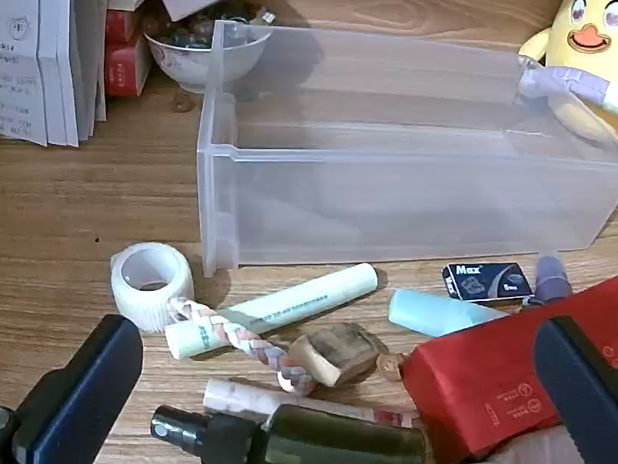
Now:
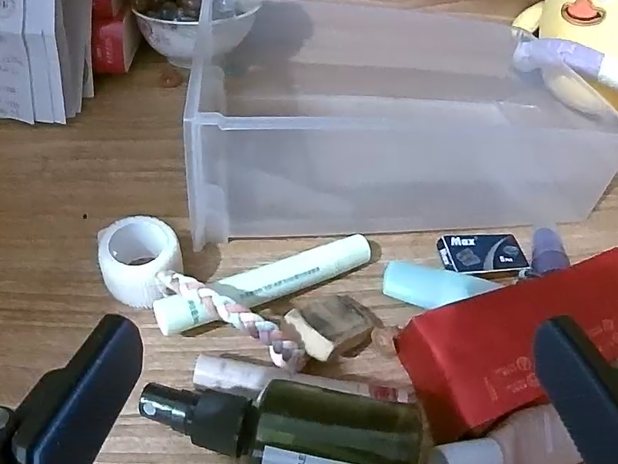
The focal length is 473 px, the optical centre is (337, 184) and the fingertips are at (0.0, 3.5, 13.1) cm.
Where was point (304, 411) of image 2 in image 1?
[311, 435]
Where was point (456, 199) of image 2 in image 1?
[462, 226]
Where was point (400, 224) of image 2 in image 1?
[406, 252]
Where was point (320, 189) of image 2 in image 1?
[328, 216]
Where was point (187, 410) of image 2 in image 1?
[198, 432]
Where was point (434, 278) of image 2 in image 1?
[439, 306]
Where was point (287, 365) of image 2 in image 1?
[294, 390]
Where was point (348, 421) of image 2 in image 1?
[353, 444]
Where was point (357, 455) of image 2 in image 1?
out of view
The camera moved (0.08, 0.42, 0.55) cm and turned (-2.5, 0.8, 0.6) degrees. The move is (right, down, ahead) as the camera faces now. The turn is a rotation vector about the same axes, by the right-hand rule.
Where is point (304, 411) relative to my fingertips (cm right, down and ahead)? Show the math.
In image 1: (311, 435)
Lens distortion: too large to triangulate
Depth by eye ≈ 13.5 cm
Right of the camera ≈ -1.0 cm
Down from the camera ≈ 7.1 cm
From the fingertips = (right, down, depth) − fingertips = (-1.0, 7.1, 13.5) − (0.0, 3.5, 13.1) = (-1.0, 3.6, 0.4) cm
Would closing now pinch that exact spot? no
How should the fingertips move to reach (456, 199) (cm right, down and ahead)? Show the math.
In image 1: (462, 226)
Lens distortion: small
With the camera's turn undone = (462, 226) rotated by (2.5, -0.8, -0.6) degrees = (455, 204)
Disparity in y = 204 − 199 = 5 px, too small to triangulate
Depth by eye ≈ 25.1 cm
Right of the camera ≈ 6.5 cm
Down from the camera ≈ 0.8 cm
From the fingertips = (right, down, depth) − fingertips = (6.5, 0.8, 25.1) − (0.0, 3.5, 13.1) = (6.5, -2.7, 12.0) cm
Would closing now pinch that exact spot? no
